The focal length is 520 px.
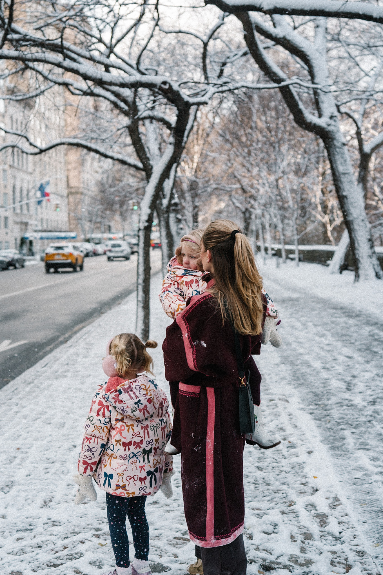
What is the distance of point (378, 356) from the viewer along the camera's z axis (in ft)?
23.8

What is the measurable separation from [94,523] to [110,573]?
23.9 inches

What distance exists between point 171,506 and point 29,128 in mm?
7444

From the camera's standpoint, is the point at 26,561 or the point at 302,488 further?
the point at 302,488

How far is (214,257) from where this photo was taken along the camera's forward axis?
2.21m

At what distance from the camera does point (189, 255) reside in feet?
8.48

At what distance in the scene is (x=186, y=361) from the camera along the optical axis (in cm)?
214

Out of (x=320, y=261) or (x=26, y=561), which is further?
(x=320, y=261)

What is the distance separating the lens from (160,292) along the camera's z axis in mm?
2646

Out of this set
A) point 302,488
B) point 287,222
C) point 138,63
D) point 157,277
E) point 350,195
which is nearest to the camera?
point 302,488

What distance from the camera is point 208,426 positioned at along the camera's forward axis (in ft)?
7.14

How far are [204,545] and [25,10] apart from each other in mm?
9553

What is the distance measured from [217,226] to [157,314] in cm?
1009

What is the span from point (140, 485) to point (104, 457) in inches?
8.6

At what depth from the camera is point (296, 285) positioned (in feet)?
59.3

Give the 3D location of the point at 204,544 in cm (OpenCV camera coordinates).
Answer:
(5, 107, 218)

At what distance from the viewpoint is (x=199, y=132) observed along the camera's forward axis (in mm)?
24422

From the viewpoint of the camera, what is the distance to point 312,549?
2.90 m

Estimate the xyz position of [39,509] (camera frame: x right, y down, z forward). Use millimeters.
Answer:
(-992, 1443, 3414)

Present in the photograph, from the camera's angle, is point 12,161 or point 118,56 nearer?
point 118,56

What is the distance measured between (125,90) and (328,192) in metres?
22.7

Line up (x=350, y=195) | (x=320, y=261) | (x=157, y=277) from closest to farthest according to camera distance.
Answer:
1. (x=350, y=195)
2. (x=157, y=277)
3. (x=320, y=261)

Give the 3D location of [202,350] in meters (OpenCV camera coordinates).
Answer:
(0.04, 0.25, 2.10)
